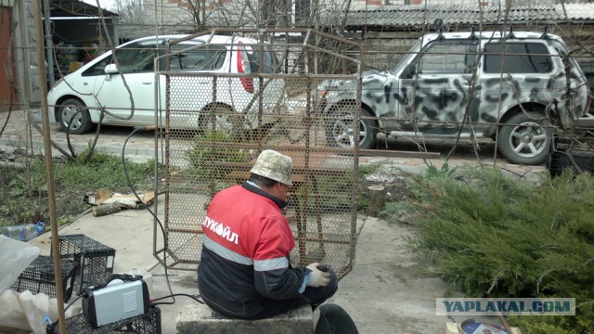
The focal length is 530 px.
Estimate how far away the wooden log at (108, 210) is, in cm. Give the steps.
Endpoints: (92, 212), (121, 205)
Actual size ≈ 33.9 cm
Apparent size = √((121 - 92)² + (212 - 205)²) = 30 px
Distance from the camera = focal length · actual size / apparent size = 530 · 33.9 / 30 = 598.9 cm
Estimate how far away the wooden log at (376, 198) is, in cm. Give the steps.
Endpoints: (374, 184), (376, 216)
Actual size ≈ 36.7 cm
Apparent size = √((376 - 374)² + (216 - 184)²) = 32 px
Distance from the camera = focal length · actual size / apparent size = 530 · 36.7 / 32 = 607.8 cm
